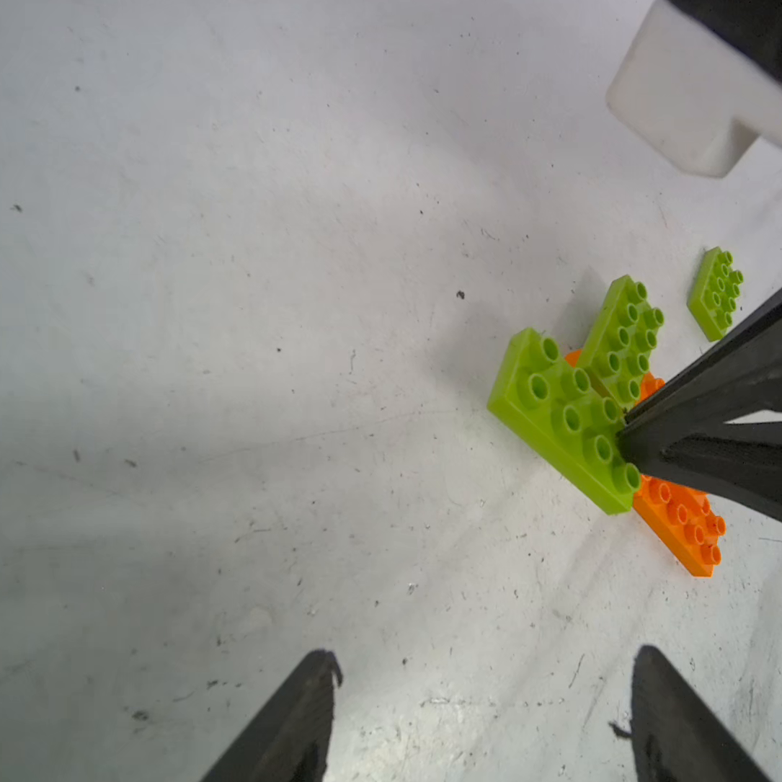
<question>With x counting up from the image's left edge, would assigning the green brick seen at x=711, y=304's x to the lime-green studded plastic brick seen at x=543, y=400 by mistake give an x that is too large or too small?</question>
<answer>too large</answer>
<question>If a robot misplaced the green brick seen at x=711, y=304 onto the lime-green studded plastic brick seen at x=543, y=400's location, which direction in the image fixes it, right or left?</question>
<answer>right</answer>
